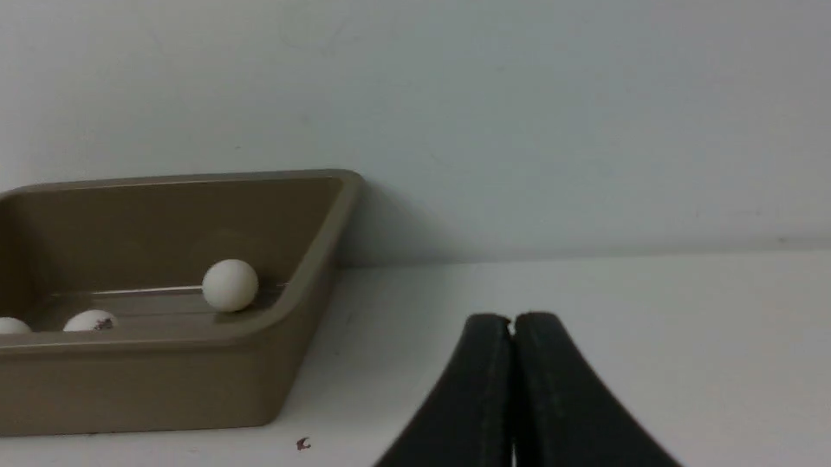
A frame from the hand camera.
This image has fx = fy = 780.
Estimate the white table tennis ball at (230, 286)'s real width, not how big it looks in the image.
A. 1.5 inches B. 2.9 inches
A
